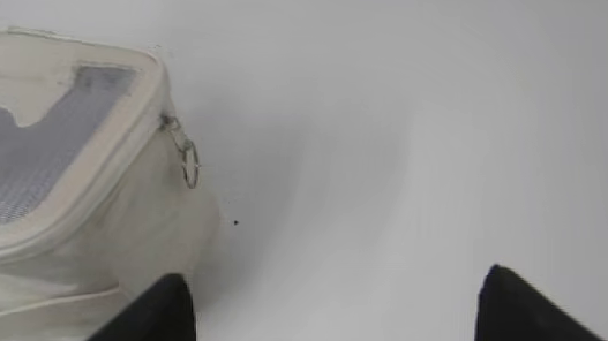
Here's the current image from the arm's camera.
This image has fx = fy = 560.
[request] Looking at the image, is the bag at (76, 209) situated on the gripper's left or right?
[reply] Left
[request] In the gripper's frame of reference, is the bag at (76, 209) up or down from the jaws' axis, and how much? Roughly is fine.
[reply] Down by 4 cm
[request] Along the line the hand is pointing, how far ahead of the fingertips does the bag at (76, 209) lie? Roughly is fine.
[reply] 14 cm
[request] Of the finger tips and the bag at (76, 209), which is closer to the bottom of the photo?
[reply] The finger tips
